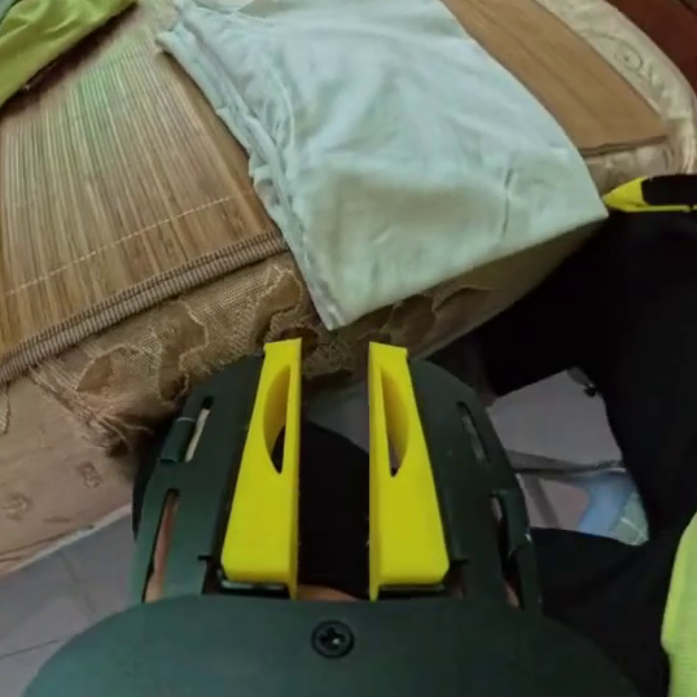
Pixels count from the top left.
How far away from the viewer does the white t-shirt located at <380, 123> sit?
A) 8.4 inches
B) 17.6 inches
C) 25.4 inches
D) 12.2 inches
D)
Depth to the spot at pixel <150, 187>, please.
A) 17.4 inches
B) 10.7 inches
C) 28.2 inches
B)
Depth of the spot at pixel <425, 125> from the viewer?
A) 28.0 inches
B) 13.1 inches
B)
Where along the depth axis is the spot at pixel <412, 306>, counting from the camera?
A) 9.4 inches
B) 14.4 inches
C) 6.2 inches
B)
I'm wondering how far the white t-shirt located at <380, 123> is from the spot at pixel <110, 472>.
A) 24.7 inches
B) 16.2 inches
B)
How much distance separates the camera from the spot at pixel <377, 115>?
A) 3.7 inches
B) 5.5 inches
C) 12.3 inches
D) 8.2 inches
C)
